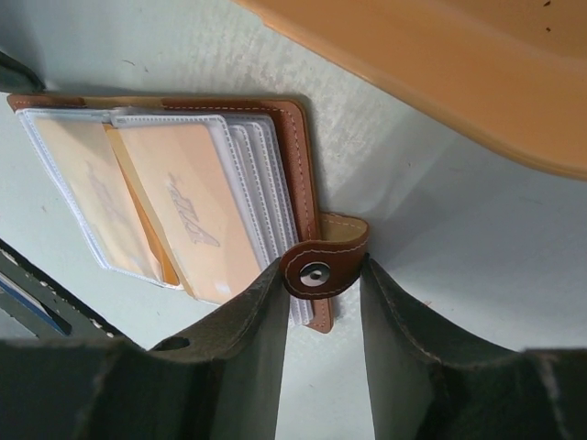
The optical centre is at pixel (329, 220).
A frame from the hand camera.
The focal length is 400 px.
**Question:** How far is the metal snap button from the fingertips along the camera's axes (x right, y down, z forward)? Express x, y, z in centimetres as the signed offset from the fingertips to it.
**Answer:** (-0.3, 0.1, -1.7)

